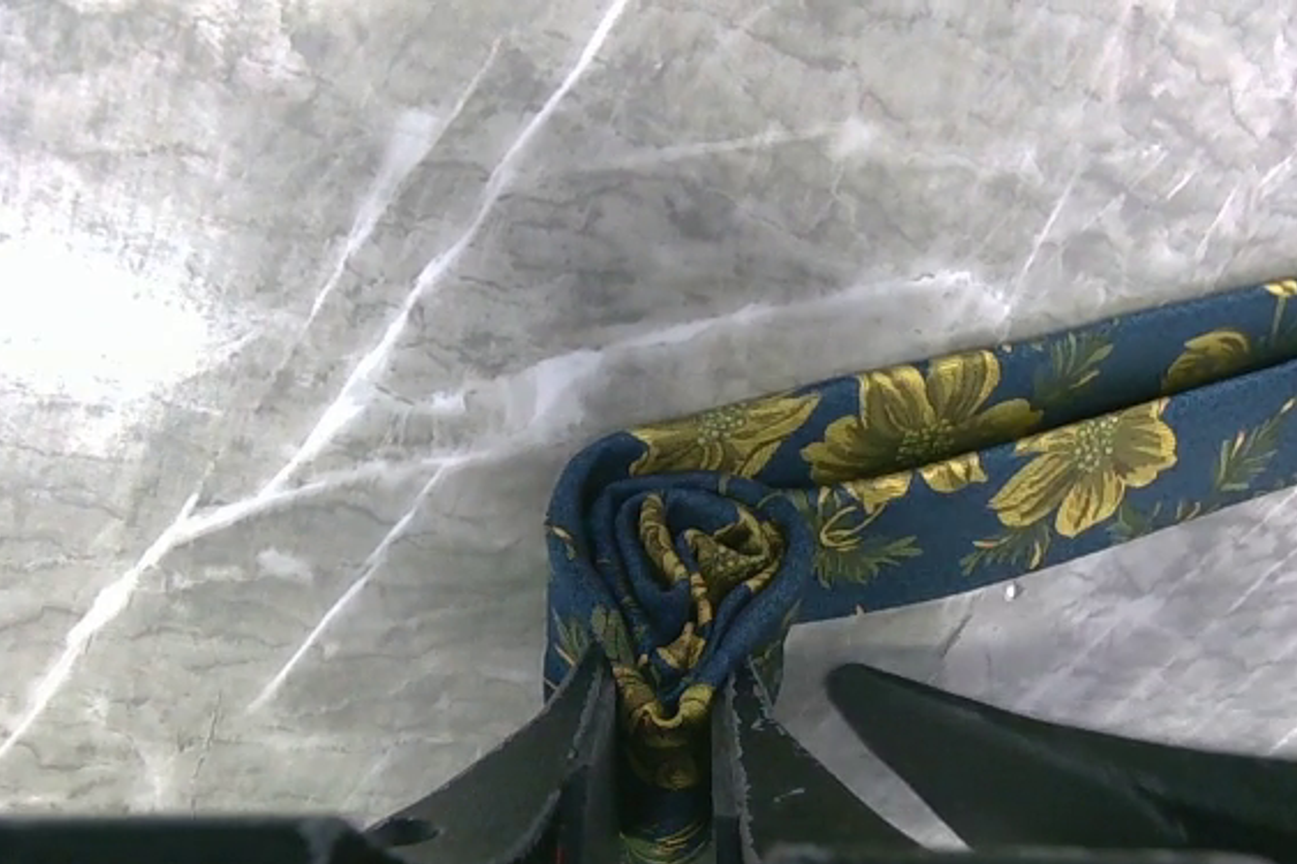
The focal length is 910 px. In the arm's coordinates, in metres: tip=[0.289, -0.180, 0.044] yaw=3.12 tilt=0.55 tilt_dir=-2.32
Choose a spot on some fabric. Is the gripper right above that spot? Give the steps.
Fabric: at (950, 473)
Going straight down, the gripper lands at: (618, 571)
Error right in the image ~ 0.065 m
Error up in the image ~ 0.017 m
Image right, in the arm's axes = (cos(yaw), sin(yaw)) = (cos(3.12), sin(3.12)) = (-1.000, 0.022)
Image up, in the arm's axes = (-sin(yaw), cos(yaw)) = (-0.022, -1.000)
Move = error right * image right + error up * image up = 0.065 * (-1.000, 0.022) + 0.017 * (-0.022, -1.000) = (-0.065, -0.016) m
Goal = tip + move = (0.289, -0.180) + (-0.065, -0.016) = (0.224, -0.196) m
Distance to move = sqrt((-0.065)**2 + (-0.016)**2) = 0.067 m
Lined up (within 0.02 m)? 0.067 >= 0.02, so no
